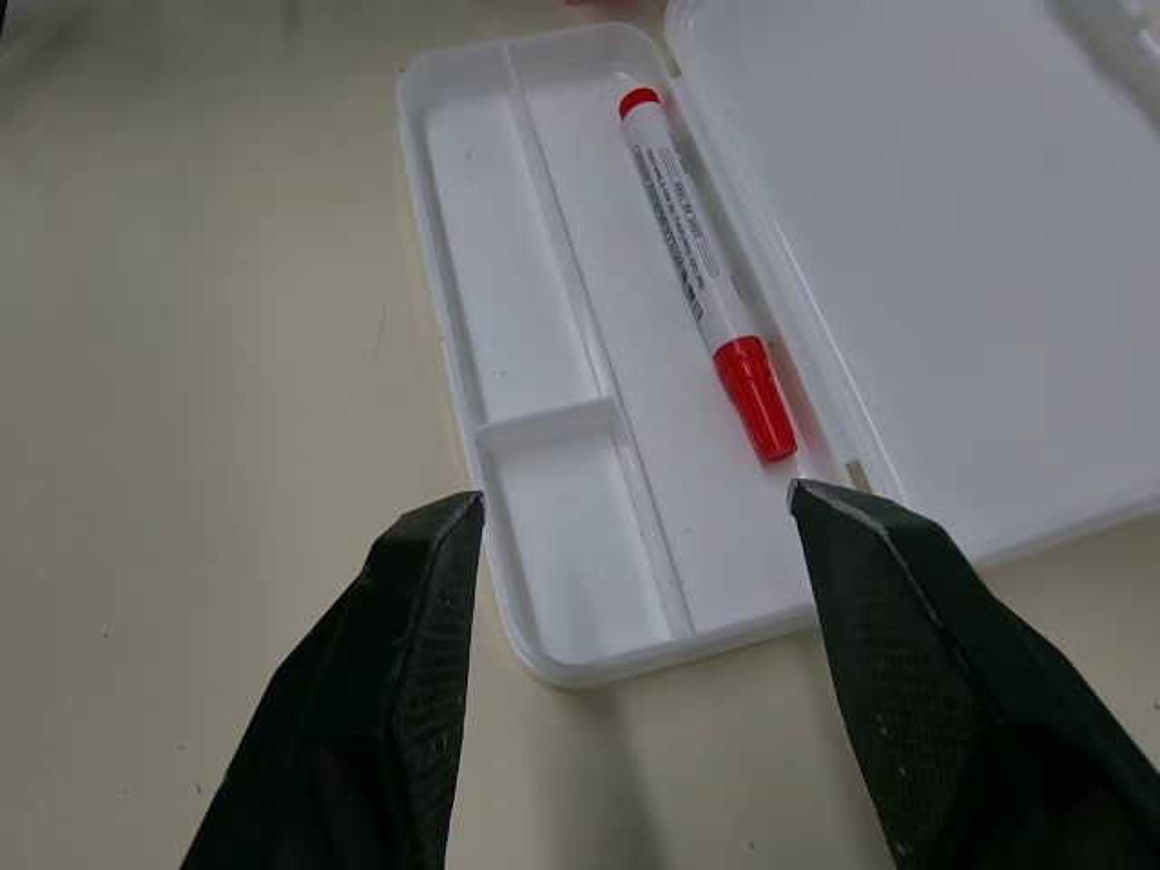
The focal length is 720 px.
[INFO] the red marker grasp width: 13 millimeters
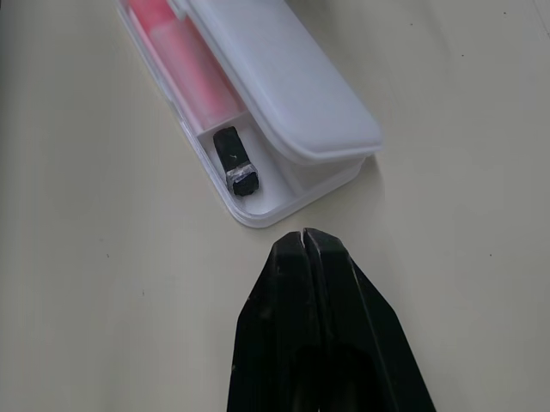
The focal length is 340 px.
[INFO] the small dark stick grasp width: 15 millimeters
